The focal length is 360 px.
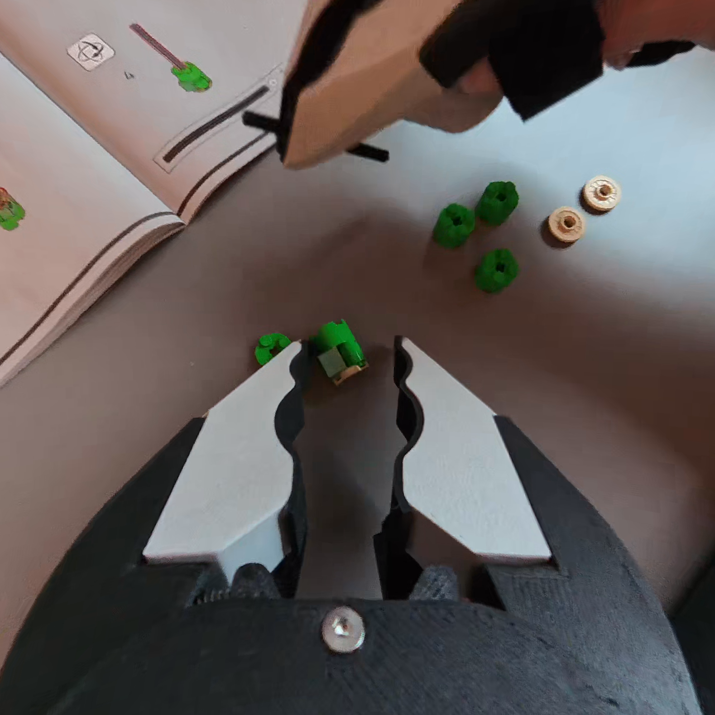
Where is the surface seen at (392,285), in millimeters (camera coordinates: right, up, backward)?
(16, 31, -164)

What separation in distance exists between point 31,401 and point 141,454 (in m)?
0.050

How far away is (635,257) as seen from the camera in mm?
172

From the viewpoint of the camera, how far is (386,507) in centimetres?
14.3

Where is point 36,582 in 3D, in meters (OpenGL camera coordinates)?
(-0.120, -0.084, -0.131)

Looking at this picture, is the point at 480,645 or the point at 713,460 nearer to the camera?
the point at 480,645

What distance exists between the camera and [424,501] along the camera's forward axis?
0.233 ft

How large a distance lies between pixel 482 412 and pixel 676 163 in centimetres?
18.8

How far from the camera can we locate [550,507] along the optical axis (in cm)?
6.9

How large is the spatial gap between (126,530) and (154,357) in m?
0.102

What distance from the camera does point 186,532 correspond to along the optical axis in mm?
65

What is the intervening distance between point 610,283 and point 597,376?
1.75 inches

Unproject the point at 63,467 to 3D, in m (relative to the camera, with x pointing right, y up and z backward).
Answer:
(-0.116, -0.044, -0.141)

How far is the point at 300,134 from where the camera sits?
0.126 metres

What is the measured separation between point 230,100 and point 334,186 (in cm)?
6.5

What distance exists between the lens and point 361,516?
0.142 metres

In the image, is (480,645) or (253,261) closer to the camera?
(480,645)

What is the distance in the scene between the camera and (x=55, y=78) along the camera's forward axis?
0.572 ft

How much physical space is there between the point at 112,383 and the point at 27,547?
0.067 m

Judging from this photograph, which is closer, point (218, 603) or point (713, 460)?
point (218, 603)

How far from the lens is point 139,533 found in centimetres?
6.5
